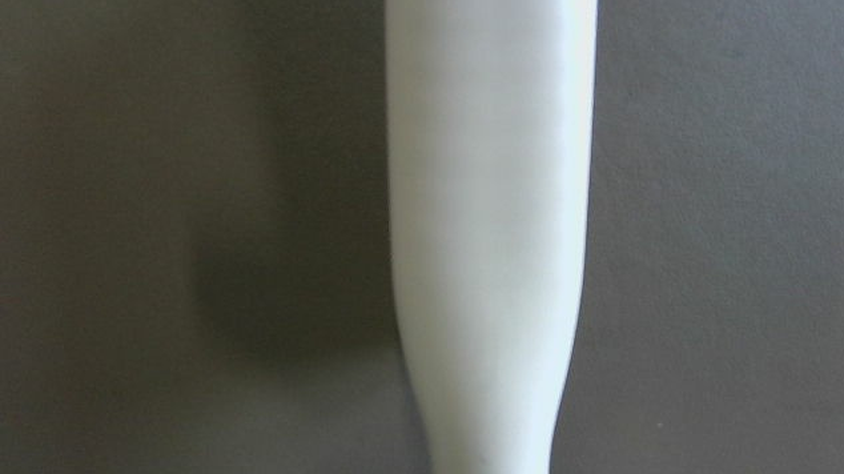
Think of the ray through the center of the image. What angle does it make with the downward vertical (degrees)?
9 deg
